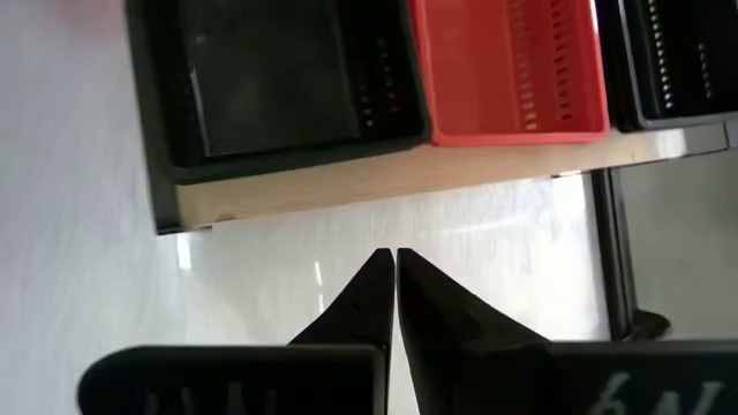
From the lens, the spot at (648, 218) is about 50.4 cm away.
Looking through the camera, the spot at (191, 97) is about 19.7 cm away.
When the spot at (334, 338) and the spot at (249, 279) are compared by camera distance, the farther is the spot at (249, 279).
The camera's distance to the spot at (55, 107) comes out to 31.1 cm.
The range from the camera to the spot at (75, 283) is 30.7 cm.
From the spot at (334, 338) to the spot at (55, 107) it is 37.2 cm.
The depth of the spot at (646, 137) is 29.8 cm.
